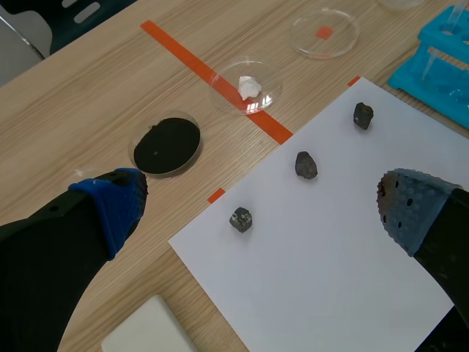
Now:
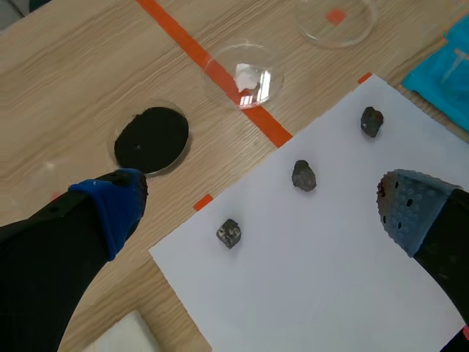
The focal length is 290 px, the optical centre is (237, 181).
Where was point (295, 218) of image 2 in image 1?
[301, 204]
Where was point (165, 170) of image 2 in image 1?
[179, 170]
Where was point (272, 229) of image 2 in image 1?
[281, 214]
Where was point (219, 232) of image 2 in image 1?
[232, 217]
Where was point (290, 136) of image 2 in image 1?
[291, 133]
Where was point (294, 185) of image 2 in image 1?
[298, 174]
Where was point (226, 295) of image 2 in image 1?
[242, 275]
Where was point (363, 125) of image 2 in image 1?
[355, 118]
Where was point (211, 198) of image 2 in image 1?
[223, 191]
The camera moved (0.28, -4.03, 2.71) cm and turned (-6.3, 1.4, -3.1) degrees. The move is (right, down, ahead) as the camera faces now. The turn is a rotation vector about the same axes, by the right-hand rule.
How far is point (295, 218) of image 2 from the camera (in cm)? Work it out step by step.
Same point in image 1: (301, 204)
Lens distortion: small
Without the rotation = (301, 204) rotated by (6.3, -1.4, 3.1) degrees = (293, 175)
Parallax in y = 175 - 218 = -43 px
Pixels from centre = 175 - 181 = -6 px
Depth = (focal length * move down - pixels from centre * move ahead) / parallax = (290 * (-4.03) - (-6) * 2.71) / (-43) = (-1168.7 - (-16.26)) / (-43) = -1152.44 / (-43) = 26.8 cm
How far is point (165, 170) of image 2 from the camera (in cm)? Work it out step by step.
Same point in image 1: (179, 170)
Lens distortion: small
Without the rotation = (179, 170) rotated by (6.3, -1.4, 3.1) degrees = (172, 134)
Parallax in y = 134 - 170 = -36 px
Pixels from centre = 134 - 181 = -47 px
Depth = (focal length * move down - pixels from centre * move ahead) / parallax = (290 * (-4.03) - (-47) * 2.71) / (-36) = (-1168.7 - (-127.37)) / (-36) = -1041.33 / (-36) = 28.9 cm
